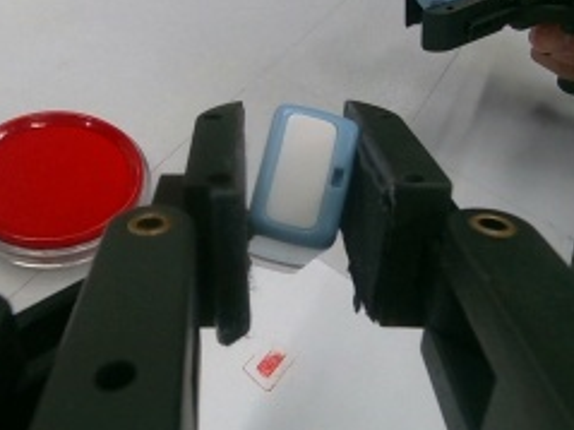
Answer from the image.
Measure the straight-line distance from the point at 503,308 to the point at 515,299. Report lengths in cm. approx. 0.3 centimetres
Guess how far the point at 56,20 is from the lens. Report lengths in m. approx. 0.305 metres
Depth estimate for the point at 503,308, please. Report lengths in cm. approx. 6.3 centimetres
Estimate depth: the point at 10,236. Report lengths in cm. approx. 19.6 centimetres
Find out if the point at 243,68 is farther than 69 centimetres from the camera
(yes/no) no
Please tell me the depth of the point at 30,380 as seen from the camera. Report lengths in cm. approx. 6.2 centimetres
